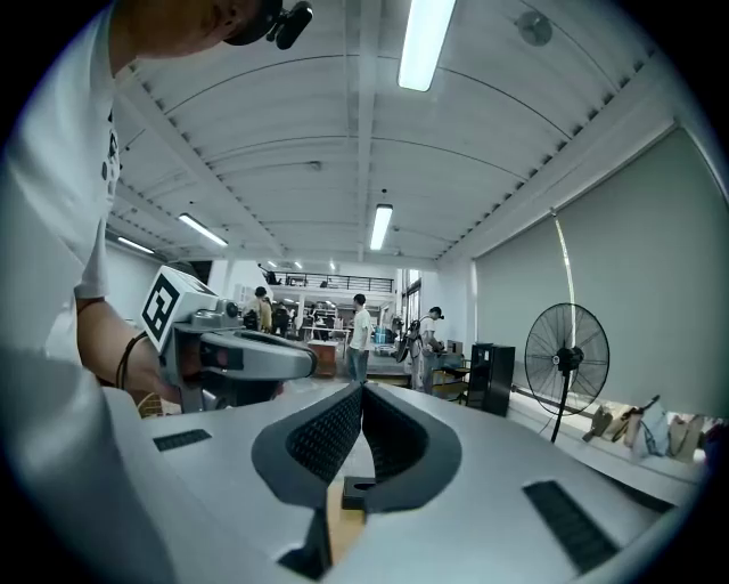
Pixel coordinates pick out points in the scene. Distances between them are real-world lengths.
Kindly provide the distance between the spot at [229, 261] and the spot at [435, 280]. Reply in plain English.
Answer: The vector from the spot at [229, 261] to the spot at [435, 280] has a length of 17.9 feet.
Work out how far the spot at [435, 280] is from the camera's viewpoint. Reply in plain English.
Answer: In camera coordinates, the spot at [435, 280] has a depth of 13.9 feet.
When you look at this photo, can you tell me which of the two, the spot at [468, 286] or the spot at [344, 299], is positioned farther away from the camera that took it? Reply in plain English.
Answer: Of the spot at [468, 286] and the spot at [344, 299], the one sitting further away is the spot at [344, 299].
Pick the farther one: the spot at [436, 157] or the spot at [418, 365]. Reply in plain English.
Answer: Between the spot at [436, 157] and the spot at [418, 365], the object deeper in the scene is the spot at [418, 365].
I'd like the distance from the camera to the spot at [229, 261]. Reply in plain English.
Answer: Relative to the camera, the spot at [229, 261] sits at a depth of 12.6 feet.
How far from the spot at [418, 365] is the spot at [468, 286]? Reply in plain English.
Answer: The Euclidean distance from the spot at [468, 286] to the spot at [418, 365] measures 5.6 feet.
